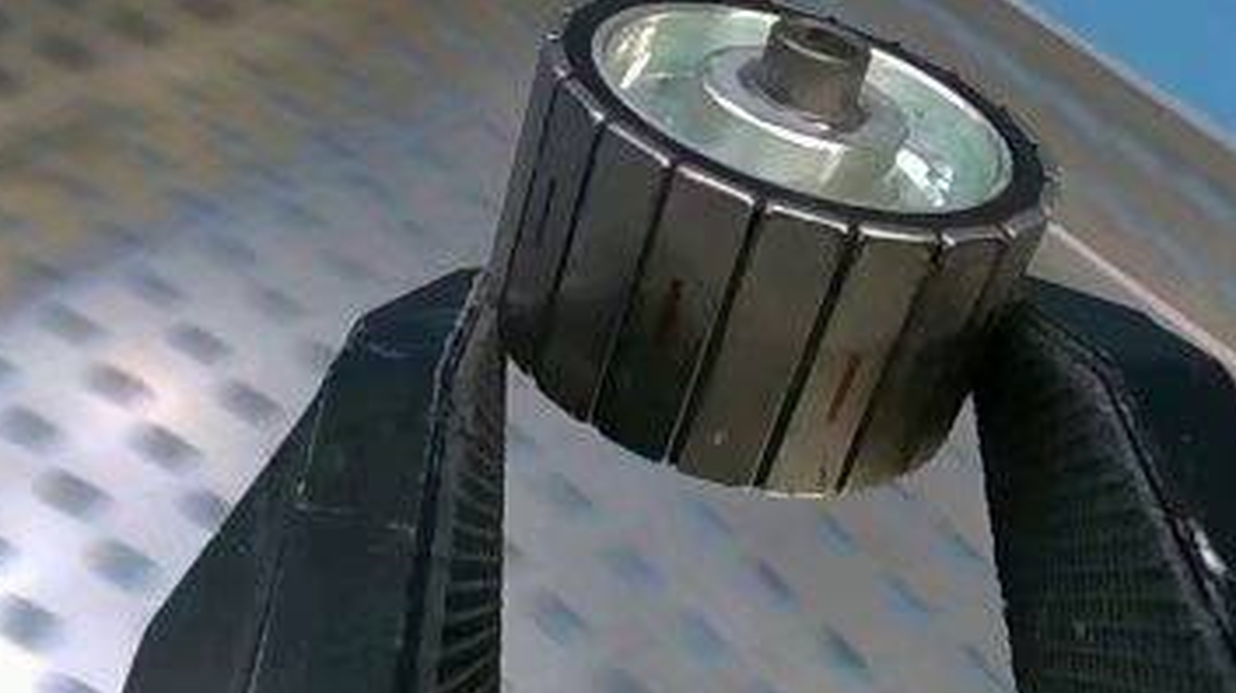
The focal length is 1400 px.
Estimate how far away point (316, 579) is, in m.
0.066
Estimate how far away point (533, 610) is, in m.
0.203
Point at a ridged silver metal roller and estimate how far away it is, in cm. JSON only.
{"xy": [775, 225], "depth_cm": 8.1}
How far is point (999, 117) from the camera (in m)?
0.100
